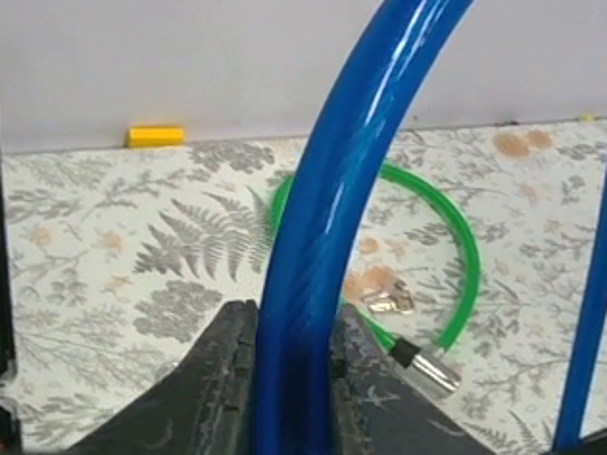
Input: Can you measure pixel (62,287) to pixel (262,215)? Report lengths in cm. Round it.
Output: 19 centimetres
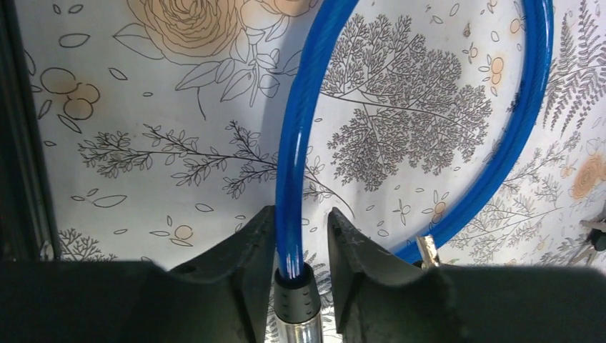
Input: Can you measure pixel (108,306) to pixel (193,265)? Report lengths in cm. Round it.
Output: 5 centimetres
